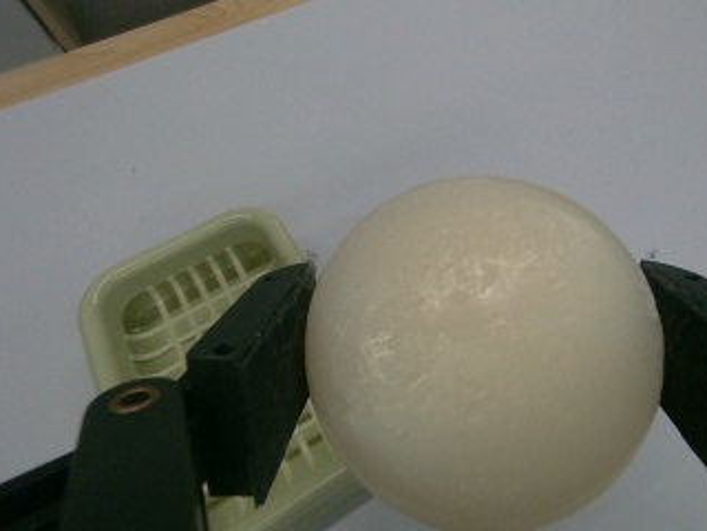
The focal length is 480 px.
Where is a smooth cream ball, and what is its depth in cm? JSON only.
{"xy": [487, 341], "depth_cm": 7.2}
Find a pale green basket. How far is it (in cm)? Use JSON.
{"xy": [162, 295], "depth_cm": 20.1}
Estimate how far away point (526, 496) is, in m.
0.069
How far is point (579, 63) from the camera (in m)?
0.297
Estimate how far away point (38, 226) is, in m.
0.241
